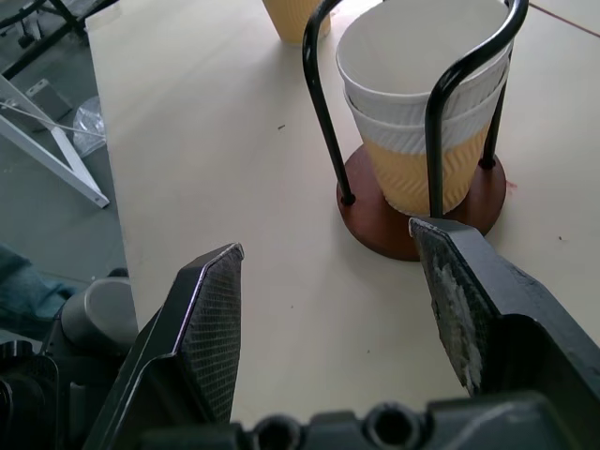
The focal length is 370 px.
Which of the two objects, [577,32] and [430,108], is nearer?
[430,108]

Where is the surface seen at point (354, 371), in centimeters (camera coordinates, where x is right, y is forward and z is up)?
(3.2, 19.5, -7.8)

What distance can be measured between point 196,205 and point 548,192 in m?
0.240

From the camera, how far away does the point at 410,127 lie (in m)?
0.156

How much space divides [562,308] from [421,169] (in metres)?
0.128

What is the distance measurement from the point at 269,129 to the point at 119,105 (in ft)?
0.625

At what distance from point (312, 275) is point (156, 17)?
1.475 feet

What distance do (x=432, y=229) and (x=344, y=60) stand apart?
11.5 centimetres

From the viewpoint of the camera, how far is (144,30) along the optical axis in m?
0.476

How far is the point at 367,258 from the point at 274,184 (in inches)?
3.63

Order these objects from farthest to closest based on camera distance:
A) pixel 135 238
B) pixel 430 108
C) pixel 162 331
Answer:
pixel 135 238 → pixel 430 108 → pixel 162 331

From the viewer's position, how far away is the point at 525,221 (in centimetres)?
21.7

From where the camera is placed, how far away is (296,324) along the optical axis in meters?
0.216

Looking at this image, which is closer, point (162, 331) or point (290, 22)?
point (162, 331)

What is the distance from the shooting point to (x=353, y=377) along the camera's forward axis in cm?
19.4

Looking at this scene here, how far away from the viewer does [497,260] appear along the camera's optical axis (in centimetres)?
6.8

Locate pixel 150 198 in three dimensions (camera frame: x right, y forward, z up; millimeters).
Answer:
(-119, 303, 22)

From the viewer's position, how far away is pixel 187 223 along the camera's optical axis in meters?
0.279

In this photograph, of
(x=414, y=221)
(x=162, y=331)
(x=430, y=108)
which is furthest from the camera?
(x=430, y=108)

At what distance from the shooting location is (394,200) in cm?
22.2

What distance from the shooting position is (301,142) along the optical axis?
294 millimetres

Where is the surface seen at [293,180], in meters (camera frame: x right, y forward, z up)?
(-0.001, 0.274, 0.033)

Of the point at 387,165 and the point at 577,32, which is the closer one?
the point at 387,165
